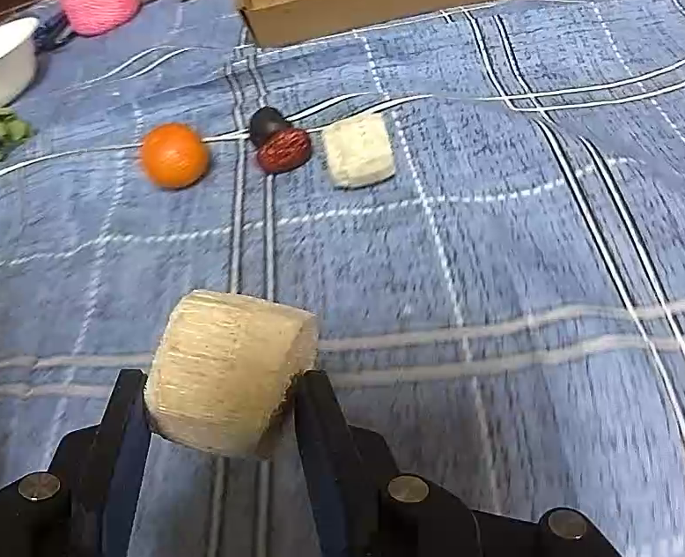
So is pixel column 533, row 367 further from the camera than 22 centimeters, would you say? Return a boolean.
false
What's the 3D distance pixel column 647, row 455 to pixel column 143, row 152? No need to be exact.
Roughly 26 centimeters in a straight line.
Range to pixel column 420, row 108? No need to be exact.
I'd estimate 27 centimeters.
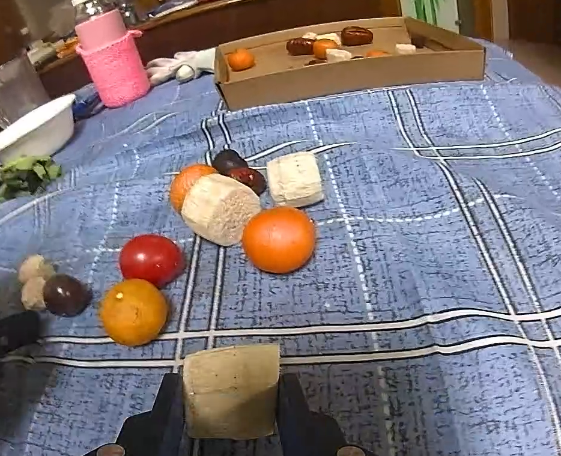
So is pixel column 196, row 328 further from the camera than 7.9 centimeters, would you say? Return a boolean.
true
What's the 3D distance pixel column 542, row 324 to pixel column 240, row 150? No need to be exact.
Roughly 23 centimeters in a straight line.
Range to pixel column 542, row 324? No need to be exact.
I'd estimate 13 centimeters.
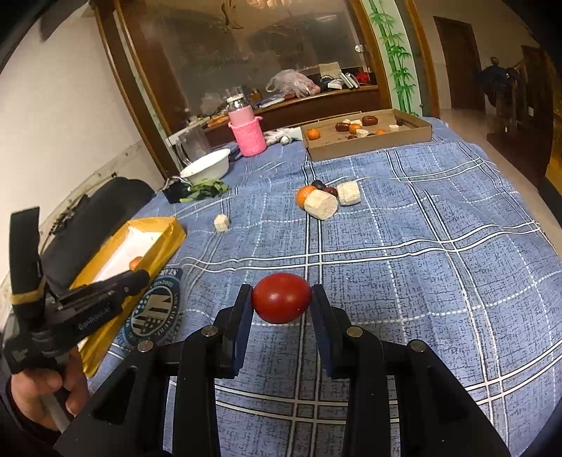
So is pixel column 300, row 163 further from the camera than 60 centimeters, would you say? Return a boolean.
false
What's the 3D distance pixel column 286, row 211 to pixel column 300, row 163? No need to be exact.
Roughly 15 centimeters in a straight line.
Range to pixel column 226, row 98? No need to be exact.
I'd estimate 110 centimeters.
